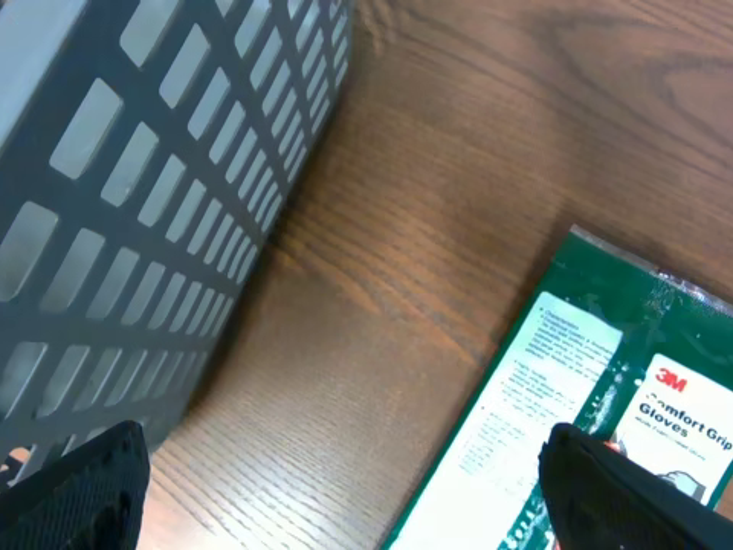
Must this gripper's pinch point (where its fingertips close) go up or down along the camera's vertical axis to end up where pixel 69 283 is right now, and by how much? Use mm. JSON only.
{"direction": "up", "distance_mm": 31}

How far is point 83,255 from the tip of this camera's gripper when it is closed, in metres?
0.113

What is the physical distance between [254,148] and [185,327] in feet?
0.346

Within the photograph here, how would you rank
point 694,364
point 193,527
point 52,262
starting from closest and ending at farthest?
point 52,262 → point 694,364 → point 193,527

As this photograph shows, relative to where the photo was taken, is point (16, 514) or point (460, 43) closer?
point (16, 514)

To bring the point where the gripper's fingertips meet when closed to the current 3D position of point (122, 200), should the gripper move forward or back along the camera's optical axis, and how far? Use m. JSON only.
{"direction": "forward", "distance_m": 0.069}

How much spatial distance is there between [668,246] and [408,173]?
0.598ft

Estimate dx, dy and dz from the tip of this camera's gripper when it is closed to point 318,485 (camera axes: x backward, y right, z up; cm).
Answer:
(-23.1, -2.6, -10.5)

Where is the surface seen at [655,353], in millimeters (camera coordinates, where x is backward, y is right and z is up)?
(-288, 163, -45)

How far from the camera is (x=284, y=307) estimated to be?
0.353m

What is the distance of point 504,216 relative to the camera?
355 millimetres

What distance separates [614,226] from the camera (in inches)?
13.69

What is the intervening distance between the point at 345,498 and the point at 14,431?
0.214m

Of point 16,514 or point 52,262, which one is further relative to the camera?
point 52,262

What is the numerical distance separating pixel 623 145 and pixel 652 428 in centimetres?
19.5

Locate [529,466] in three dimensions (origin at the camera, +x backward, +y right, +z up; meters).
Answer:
(-0.286, 0.092, -0.109)

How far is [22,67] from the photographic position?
0.356 ft

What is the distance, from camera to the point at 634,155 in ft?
1.174

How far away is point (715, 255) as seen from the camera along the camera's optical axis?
0.339 metres

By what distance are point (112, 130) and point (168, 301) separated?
0.113 metres

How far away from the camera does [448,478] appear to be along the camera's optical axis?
0.968 ft

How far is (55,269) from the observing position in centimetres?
14.5

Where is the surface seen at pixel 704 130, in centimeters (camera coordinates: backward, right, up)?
(-35.8, 23.6, 10.1)

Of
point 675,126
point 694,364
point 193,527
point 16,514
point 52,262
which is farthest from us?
point 675,126

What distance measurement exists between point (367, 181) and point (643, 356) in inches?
8.31

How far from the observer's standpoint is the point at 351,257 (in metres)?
0.357

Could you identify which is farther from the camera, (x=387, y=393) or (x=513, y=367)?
(x=387, y=393)
